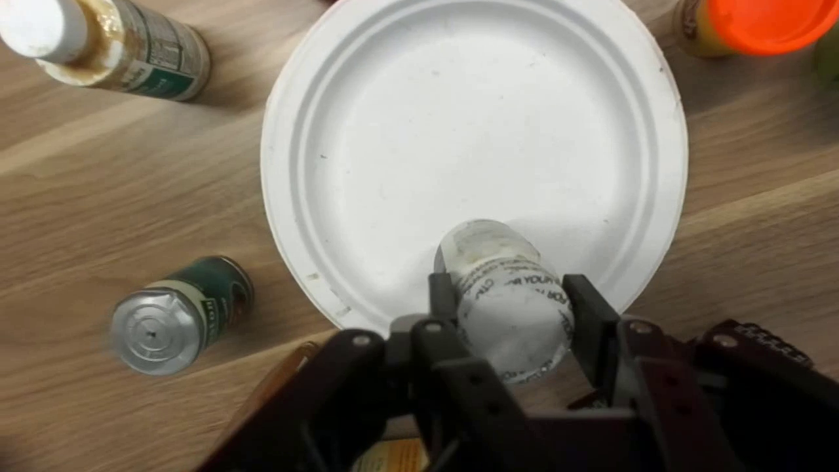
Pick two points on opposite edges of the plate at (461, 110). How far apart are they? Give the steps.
True size ≈ 21.9 cm
Edges: (261, 167), (686, 167)
Apparent size = 686 - 261 = 425 px
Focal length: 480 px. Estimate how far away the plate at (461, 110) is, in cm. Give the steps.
Distance from the camera = focal length × true size / apparent size = 480 × 21.9 / 425 = 24.7 cm
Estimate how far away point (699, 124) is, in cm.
25.4
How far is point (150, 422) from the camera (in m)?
0.315
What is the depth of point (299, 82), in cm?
24.6
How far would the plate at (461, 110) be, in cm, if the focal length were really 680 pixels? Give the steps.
Distance from the camera = focal length × true size / apparent size = 680 × 21.9 / 425 = 35.0 cm
